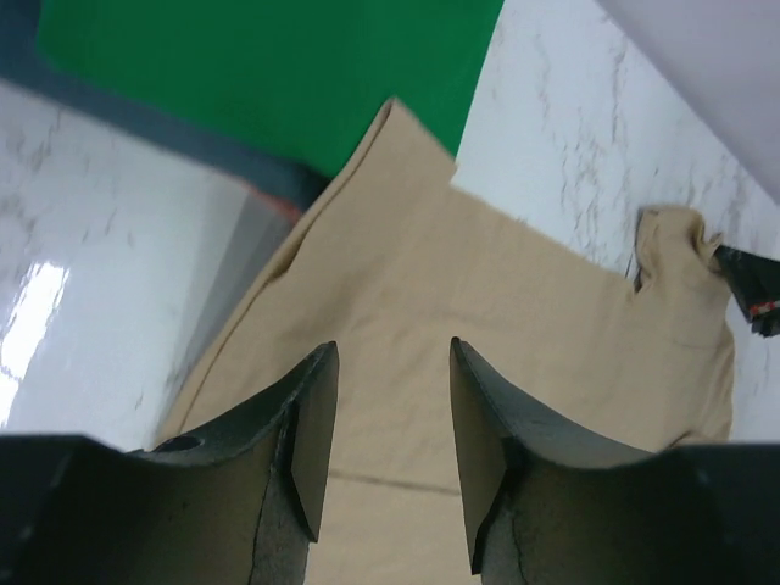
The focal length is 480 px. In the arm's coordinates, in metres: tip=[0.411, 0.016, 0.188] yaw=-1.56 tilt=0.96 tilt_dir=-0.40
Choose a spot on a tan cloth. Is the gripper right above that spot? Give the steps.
Tan cloth: at (399, 265)
Going straight down, the gripper lands at: (264, 319)
Gap right in the image ≈ 0.102 m
Gap up in the image ≈ 0.035 m
Image right, in the arm's axes = (cos(yaw), sin(yaw)) = (cos(-1.56), sin(-1.56)) = (0.011, -1.000)
Image up, in the arm's axes = (-sin(yaw), cos(yaw)) = (1.000, 0.011)
Move = gap right * image right + gap up * image up = 0.102 * (0.011, -1.000) + 0.035 * (1.000, 0.011) = (0.036, -0.102) m
New position = tip + move = (0.411, 0.016) + (0.036, -0.102) = (0.447, -0.086) m
Distance to move = sqrt(0.036^2 + (-0.102)^2) = 0.108 m
Lined up (within 0.02 m)? 0.108 >= 0.02, so no
